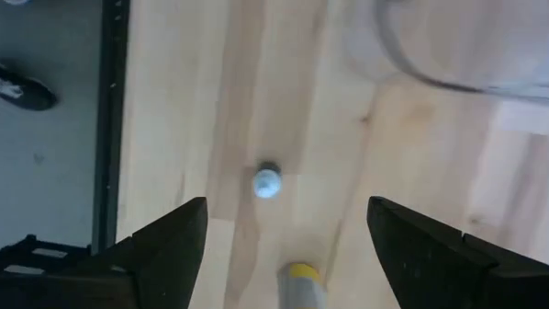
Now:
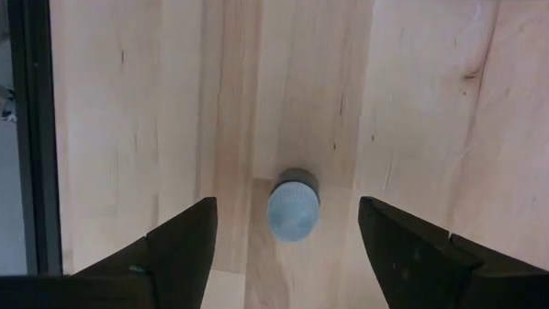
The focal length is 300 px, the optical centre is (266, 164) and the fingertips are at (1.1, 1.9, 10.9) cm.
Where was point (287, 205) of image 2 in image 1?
[263, 182]
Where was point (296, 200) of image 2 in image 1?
[269, 179]
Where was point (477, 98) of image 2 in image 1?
[367, 133]
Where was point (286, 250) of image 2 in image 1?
[260, 209]
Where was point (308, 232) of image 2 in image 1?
[274, 195]
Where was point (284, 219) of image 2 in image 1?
[260, 190]
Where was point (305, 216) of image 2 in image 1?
[273, 187]
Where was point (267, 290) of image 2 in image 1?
[247, 230]
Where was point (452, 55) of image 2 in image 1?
[355, 108]
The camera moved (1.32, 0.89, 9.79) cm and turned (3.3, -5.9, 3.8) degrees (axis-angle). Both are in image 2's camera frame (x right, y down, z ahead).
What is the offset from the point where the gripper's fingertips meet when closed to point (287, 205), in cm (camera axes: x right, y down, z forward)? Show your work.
Match in image 1: (263, 182)
Lens distortion: small
Without the rotation = (263, 182) rotated by (-3.3, 5.9, -3.8) degrees = (296, 199)
Parallax in x = 296 - 287 = 9 px, too small to triangulate
Depth ~ 9.5 cm
Right of the camera = (x - centre x) * depth / focal length = (287 - 266) * 9.5 / 300 = 0.7 cm
Down from the camera = (y - centre y) * depth / focal length = (205 - 164) * 9.5 / 300 = 1.3 cm
Offset = (right, down, depth) - fingertips = (0.7, 1.3, 9.5) - (1.1, 1.9, 10.9) = (-0.4, -0.6, -1.4) cm
Between the fingers? maybe
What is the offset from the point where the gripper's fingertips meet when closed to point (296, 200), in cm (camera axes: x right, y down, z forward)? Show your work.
Match in image 1: (269, 179)
Lens distortion: small
Without the rotation = (269, 179) rotated by (-3.3, 5.9, -3.8) degrees = (302, 195)
Parallax in x = 302 - 296 = 6 px, too small to triangulate
Depth ~ 9.7 cm
Right of the camera = (x - centre x) * depth / focal length = (296 - 266) * 9.7 / 300 = 1.0 cm
Down from the camera = (y - centre y) * depth / focal length = (200 - 164) * 9.7 / 300 = 1.2 cm
Offset = (right, down, depth) - fingertips = (1.0, 1.2, 9.7) - (1.1, 1.9, 10.9) = (-0.1, -0.7, -1.2) cm
Between the fingers? maybe
